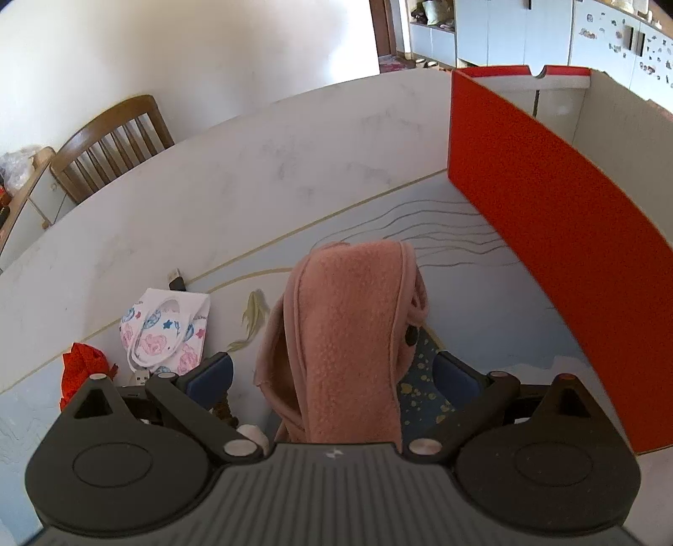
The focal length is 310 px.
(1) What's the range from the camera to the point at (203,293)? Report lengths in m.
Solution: The depth is 0.225 metres.
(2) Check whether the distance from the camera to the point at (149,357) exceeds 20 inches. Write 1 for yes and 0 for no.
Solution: 0
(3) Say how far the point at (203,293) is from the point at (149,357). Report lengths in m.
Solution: Close to 0.065 metres.
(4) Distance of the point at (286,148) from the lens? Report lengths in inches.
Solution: Maybe 13.3 inches.
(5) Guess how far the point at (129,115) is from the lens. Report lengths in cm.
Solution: Maybe 73.5 centimetres.
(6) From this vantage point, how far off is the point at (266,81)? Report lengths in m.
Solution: Estimated at 0.951 metres.
